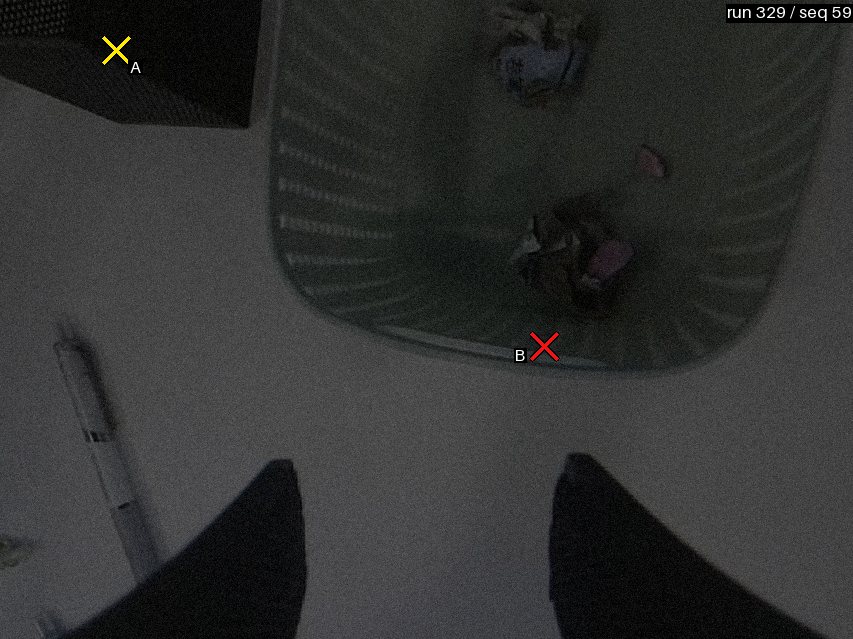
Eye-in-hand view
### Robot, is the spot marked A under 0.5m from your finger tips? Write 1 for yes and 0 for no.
1

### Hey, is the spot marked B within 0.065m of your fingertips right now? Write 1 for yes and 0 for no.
0

